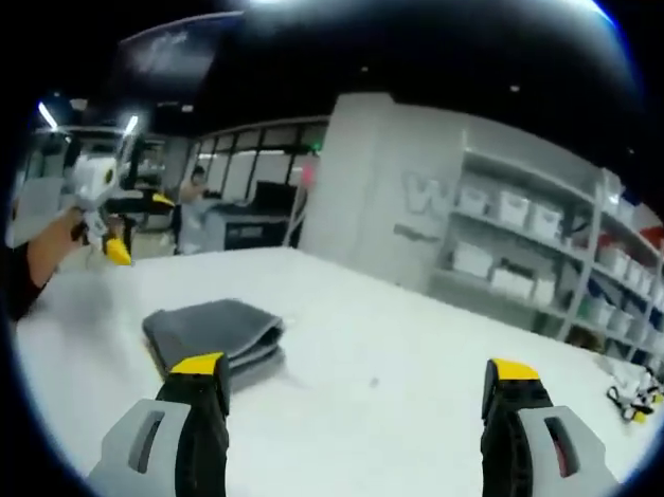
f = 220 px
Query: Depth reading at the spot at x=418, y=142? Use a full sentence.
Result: The estimated depth of the spot at x=418, y=142 from the camera is 2.30 m.
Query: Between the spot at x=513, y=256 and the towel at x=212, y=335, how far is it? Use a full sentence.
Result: distance from the towel at x=212, y=335 to the spot at x=513, y=256 is roughly 2.64 m
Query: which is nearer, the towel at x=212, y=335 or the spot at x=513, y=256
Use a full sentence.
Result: Of the spot at x=513, y=256 and the towel at x=212, y=335, the one nearer the lens is the towel at x=212, y=335.
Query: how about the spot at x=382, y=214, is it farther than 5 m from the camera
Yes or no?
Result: no
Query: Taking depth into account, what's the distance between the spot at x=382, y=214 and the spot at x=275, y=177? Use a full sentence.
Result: A straight line from the spot at x=382, y=214 to the spot at x=275, y=177 would be 2.36 m long.
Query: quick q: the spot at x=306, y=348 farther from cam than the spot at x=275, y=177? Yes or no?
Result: no
